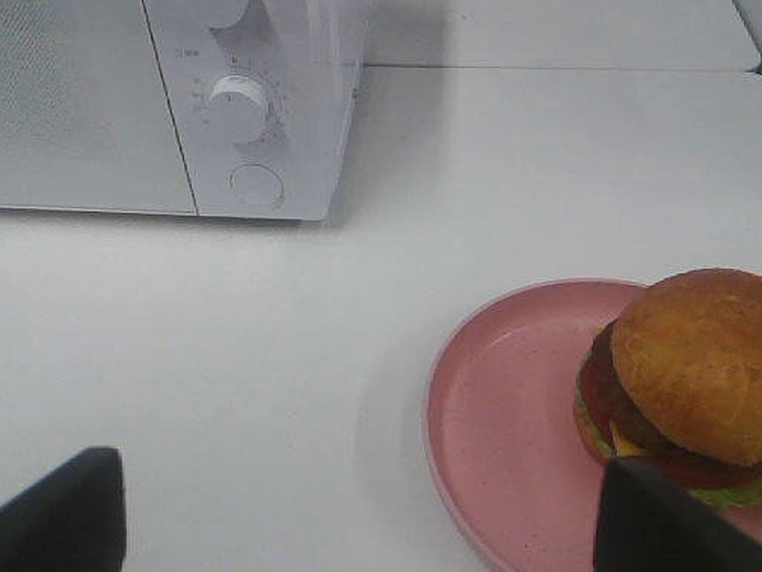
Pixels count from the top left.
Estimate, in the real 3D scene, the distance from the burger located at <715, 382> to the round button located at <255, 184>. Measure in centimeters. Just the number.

30.8

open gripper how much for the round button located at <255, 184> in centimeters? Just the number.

3.5

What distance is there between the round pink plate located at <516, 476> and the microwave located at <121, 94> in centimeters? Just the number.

32.2

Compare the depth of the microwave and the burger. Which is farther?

microwave

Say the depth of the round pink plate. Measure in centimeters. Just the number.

38.8

